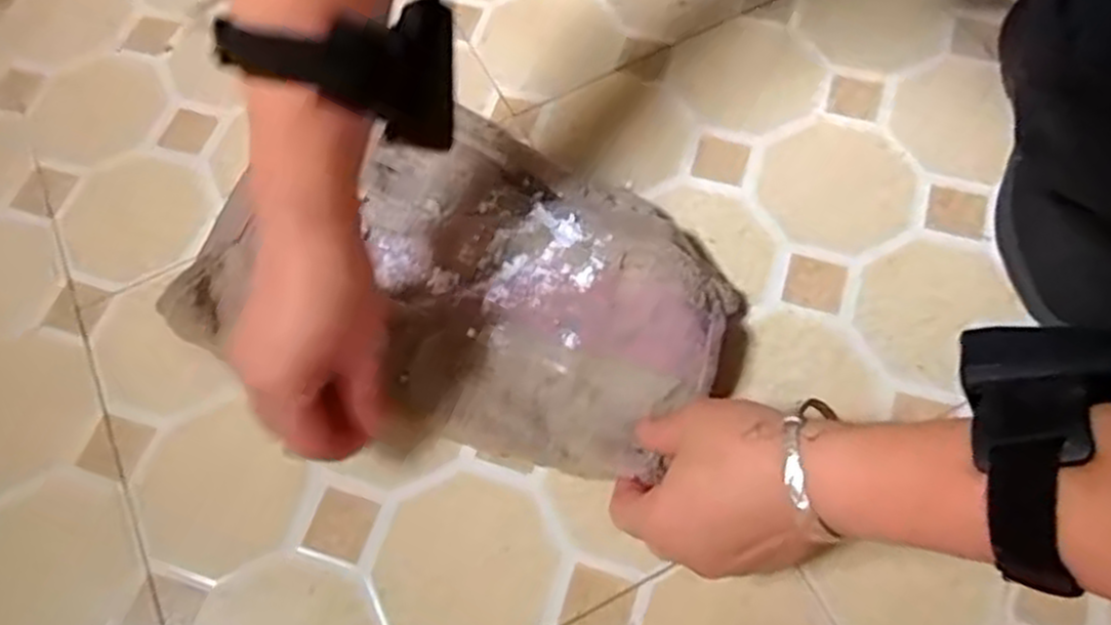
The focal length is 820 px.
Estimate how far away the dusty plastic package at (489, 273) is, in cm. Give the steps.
Opposite edges: (213, 246), (663, 471)
True size ≈ 28.9 cm
Size in the image = √((663 - 213)² + (471 - 246)²) = 503 px
Distance = focal length · true size / size in the image = 820 · 28.9 / 503 = 47.1 cm
